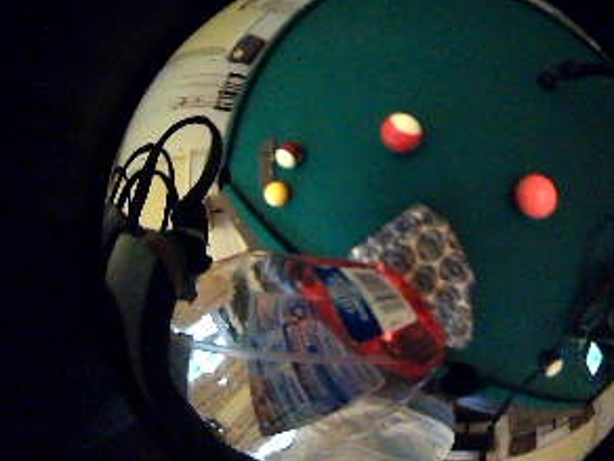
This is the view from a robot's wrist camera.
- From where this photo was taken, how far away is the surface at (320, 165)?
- Roughly 34.2 cm from the viewpoint.
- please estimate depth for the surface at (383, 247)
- I'd say 19.1 cm.
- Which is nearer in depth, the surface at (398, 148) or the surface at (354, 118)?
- That's the surface at (398, 148).
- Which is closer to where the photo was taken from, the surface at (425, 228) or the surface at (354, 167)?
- The surface at (425, 228).
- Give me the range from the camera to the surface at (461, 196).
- 16.3 cm.
